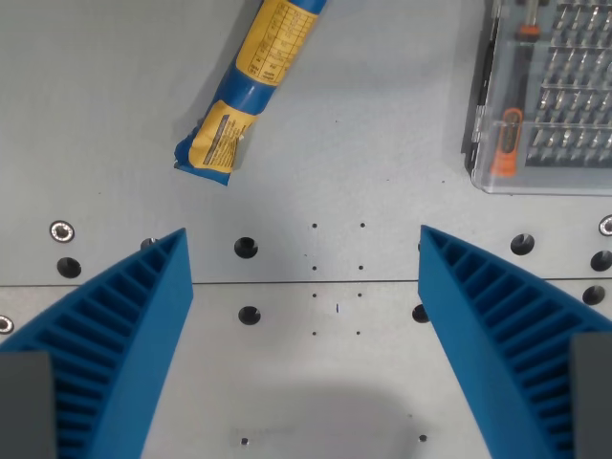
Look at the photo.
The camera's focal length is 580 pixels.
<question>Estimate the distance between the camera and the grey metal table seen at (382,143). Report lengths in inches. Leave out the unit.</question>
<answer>16.2</answer>
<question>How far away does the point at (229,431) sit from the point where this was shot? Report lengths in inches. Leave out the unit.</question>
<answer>20.7</answer>
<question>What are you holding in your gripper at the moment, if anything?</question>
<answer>I'm not holding anything.</answer>
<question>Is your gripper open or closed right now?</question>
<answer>My gripper is open.</answer>
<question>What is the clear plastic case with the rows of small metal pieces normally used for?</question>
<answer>It is normally used for storing and carrying small tool pieces such as screwdriver bits.</answer>
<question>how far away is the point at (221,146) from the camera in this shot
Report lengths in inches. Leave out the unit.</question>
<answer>14.8</answer>
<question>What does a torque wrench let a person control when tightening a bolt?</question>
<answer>It lets them control how much turning force is applied to the bolt.</answer>
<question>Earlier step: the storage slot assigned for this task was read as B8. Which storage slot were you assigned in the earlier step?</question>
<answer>I was assigned storage slot B8.</answer>
